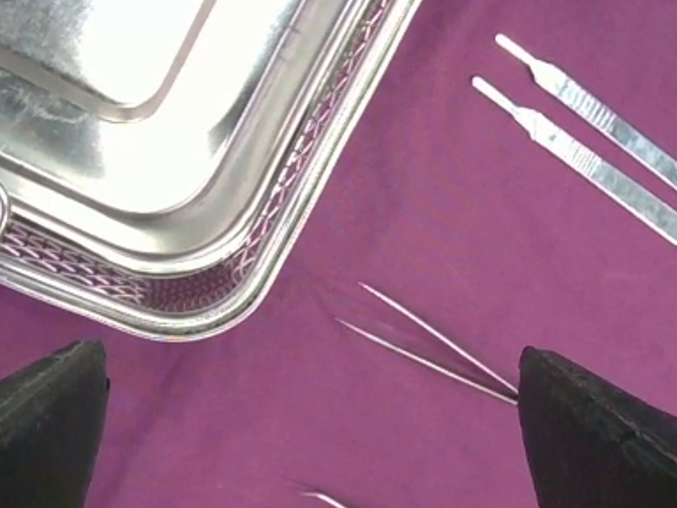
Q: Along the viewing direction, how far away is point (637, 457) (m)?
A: 0.093 m
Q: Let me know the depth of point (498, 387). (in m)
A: 0.312 m
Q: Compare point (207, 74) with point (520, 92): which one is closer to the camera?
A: Point (207, 74)
